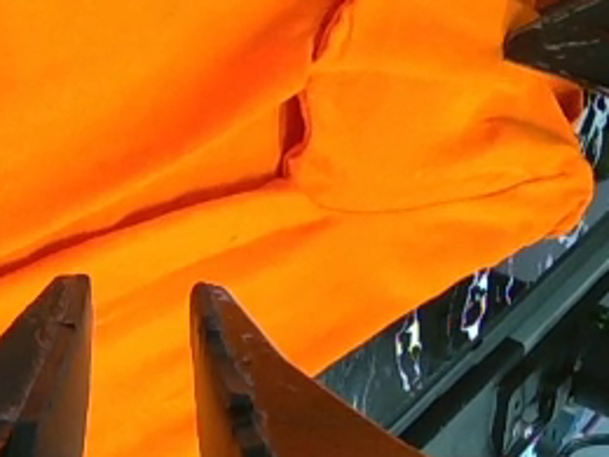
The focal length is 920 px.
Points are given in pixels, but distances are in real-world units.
### Please estimate how far the point at <141, 26> lies from the point at <223, 371>.
6.1 inches

### Is the separation between the point at <141, 26> and the camera under 4 inches? Return a boolean.
false

### Tell me how far into the scene the point at <183, 280> sits, measured from the camera.
11.3 inches

### The point at <293, 1> vs the point at <572, 146>: is the first one nearer the camera? Return a boolean.
true

### How far is the point at <71, 258> from where the picture was taken?
9.6 inches

### What's the length of the vector from the point at <71, 258> to the point at <385, 439>?
6.8 inches

### Say the depth of the point at <385, 439>.
3.4 inches

### For this image, determine the depth of the point at <223, 371>.
4.1 inches

